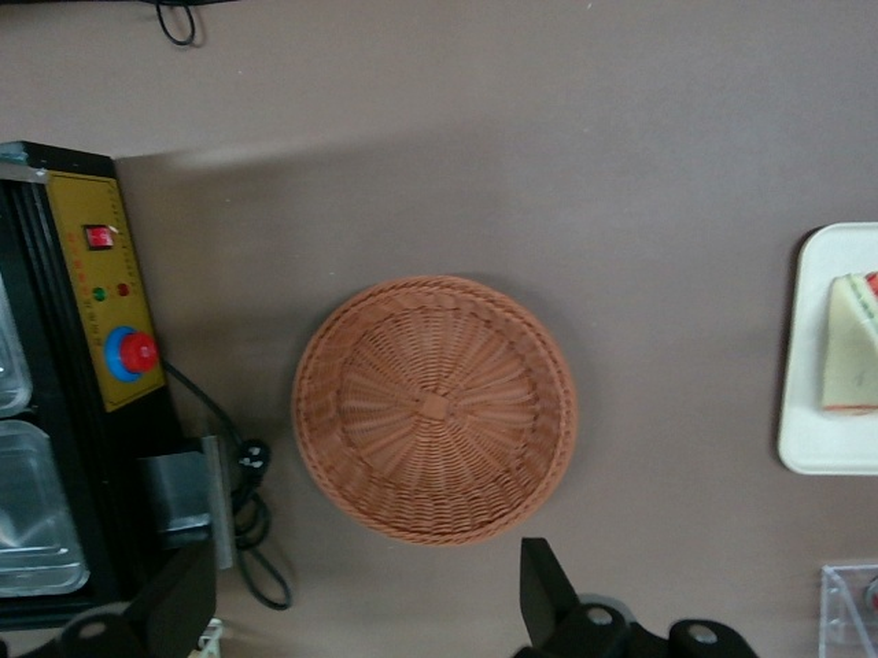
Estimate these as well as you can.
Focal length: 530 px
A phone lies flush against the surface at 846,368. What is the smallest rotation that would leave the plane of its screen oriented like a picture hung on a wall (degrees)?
~86°
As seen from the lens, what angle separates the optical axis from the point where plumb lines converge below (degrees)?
~12°
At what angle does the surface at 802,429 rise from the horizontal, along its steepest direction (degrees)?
~1°
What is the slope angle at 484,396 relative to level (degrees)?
~0°
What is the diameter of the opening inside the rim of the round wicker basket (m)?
~0.270 meters
